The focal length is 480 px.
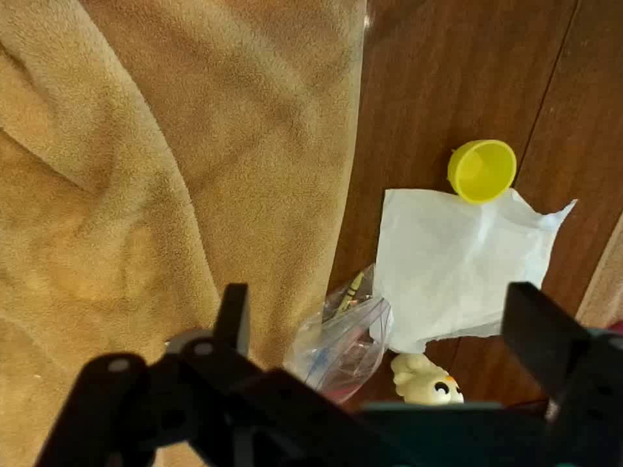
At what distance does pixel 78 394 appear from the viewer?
96 millimetres

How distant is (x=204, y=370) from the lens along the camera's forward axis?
0.107m

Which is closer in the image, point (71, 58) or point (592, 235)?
point (71, 58)

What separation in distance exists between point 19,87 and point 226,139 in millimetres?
157

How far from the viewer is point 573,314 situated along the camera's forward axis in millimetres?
558

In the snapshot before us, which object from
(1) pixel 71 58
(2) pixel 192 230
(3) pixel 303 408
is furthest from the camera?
(2) pixel 192 230

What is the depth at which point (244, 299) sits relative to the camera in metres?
0.142

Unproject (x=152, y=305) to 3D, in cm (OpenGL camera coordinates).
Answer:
(-14.4, -6.5, -42.2)

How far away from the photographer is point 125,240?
0.391 metres

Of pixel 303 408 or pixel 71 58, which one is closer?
pixel 303 408

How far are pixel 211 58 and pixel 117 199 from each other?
135mm

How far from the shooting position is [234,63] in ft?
1.242

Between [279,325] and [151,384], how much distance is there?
372mm

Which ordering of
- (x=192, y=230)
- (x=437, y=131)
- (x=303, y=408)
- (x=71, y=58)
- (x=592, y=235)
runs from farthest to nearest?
(x=592, y=235), (x=437, y=131), (x=192, y=230), (x=71, y=58), (x=303, y=408)

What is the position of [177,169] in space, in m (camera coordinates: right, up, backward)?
(-0.109, 0.052, -0.384)

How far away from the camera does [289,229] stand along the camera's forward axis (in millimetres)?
441

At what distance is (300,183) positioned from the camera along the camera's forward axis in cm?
42.7

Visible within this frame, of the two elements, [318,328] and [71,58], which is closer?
[71,58]

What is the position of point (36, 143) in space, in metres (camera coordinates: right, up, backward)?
(-0.211, 0.069, -0.356)

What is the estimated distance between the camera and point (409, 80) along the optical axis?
414 mm

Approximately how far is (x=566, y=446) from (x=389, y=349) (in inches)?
18.51

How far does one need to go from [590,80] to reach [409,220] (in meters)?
0.204

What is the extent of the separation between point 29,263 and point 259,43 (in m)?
0.261
